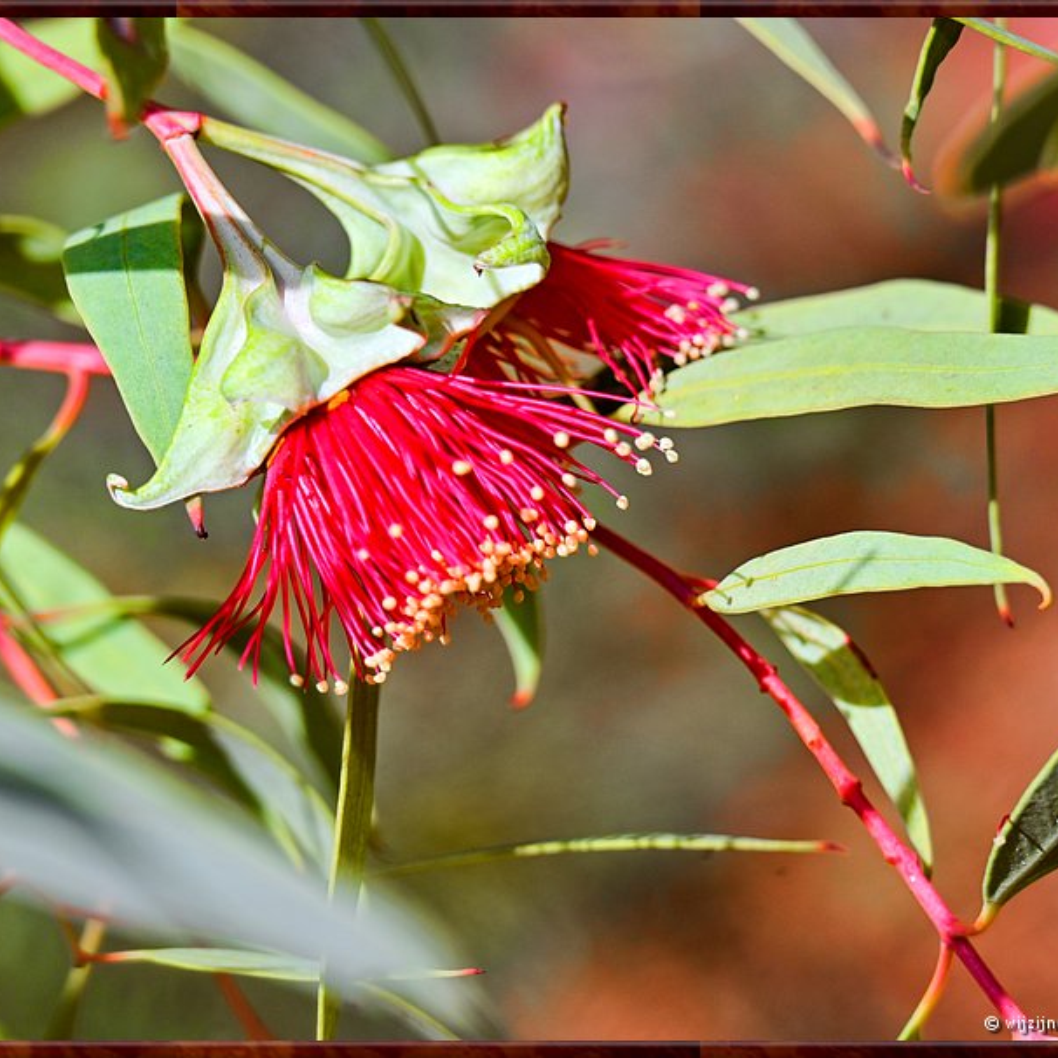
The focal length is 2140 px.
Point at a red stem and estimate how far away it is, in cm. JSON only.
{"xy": [828, 767], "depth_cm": 26.3}
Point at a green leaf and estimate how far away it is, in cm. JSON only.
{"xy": [899, 369], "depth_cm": 26.1}
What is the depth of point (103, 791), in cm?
29.3
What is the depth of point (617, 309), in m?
0.286
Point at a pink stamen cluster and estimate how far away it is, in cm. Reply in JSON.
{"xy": [411, 517], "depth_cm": 26.2}
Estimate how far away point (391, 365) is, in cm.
25.2
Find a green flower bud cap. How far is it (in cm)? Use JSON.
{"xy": [435, 208], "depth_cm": 26.0}
